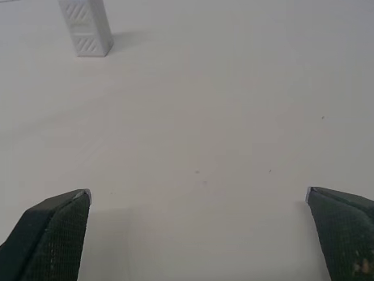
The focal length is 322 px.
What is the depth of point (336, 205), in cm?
8.2
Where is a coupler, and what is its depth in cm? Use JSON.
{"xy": [85, 22], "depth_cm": 17.5}
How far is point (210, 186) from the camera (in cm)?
11.7
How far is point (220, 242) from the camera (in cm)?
10.3
